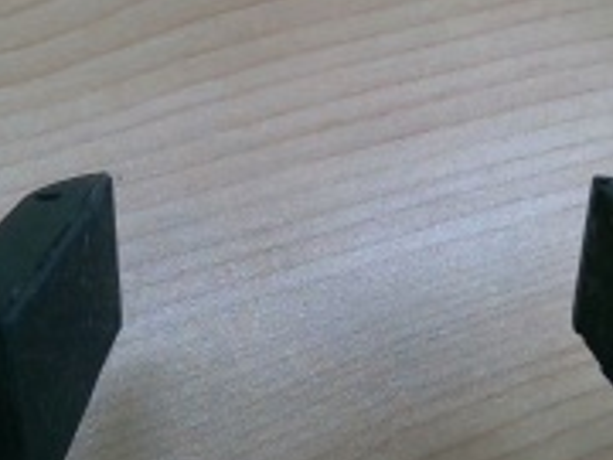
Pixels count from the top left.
Seen from the camera, of the spot at pixel x=345, y=69 and the spot at pixel x=376, y=322 the further one is the spot at pixel x=345, y=69.
Of the spot at pixel x=127, y=151 and the spot at pixel x=604, y=345, the camera is closer to the spot at pixel x=604, y=345.
Seen from the camera, the spot at pixel x=420, y=451 lies at a depth of 11.7 centimeters.
The spot at pixel x=383, y=141 has a depth from the camera of 14.5 centimeters.
The depth of the spot at pixel x=338, y=144 is 14.3 centimeters.
